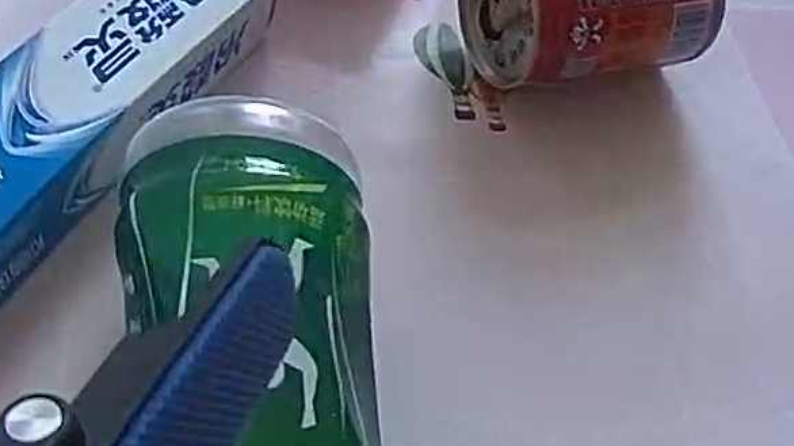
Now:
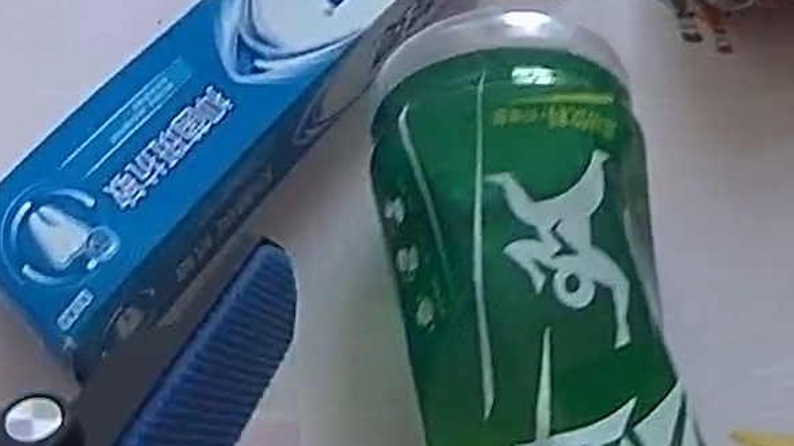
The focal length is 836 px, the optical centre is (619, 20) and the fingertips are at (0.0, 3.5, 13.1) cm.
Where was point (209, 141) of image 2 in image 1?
out of view
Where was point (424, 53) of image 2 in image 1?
[161, 136]
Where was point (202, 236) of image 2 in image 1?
out of view
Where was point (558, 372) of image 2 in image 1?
out of view
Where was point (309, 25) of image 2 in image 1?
[78, 100]
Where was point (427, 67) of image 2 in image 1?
[158, 149]
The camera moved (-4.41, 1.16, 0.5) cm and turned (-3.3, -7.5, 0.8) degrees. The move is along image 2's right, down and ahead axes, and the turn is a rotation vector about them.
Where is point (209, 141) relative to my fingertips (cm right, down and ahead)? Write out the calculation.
In image 1: out of view, so can't triangulate
Depth: about 19.2 cm
Right of the camera: about -10.4 cm
Down from the camera: about 3.1 cm
From the fingertips = (right, down, depth) - fingertips = (-10.4, 3.1, 19.2) - (0.0, 3.5, 13.1) = (-10.4, -0.4, 6.1) cm
If I closed now, would that point be between the fingertips? no
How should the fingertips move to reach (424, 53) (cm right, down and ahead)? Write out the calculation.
In image 1: (161, 136)
Lens distortion: too large to triangulate
Depth: about 19.8 cm
Right of the camera = (x - centre x) * depth / focal length = (424 - 619) * 19.8 / 836 = -4.6 cm
Down from the camera = (y - centre y) * depth / focal length = (53 - 20) * 19.8 / 836 = 0.8 cm
From the fingertips = (right, down, depth) - fingertips = (-4.6, 0.8, 19.8) - (0.0, 3.5, 13.1) = (-4.6, -2.7, 6.7) cm
If I closed now, would that point be between the fingertips? no
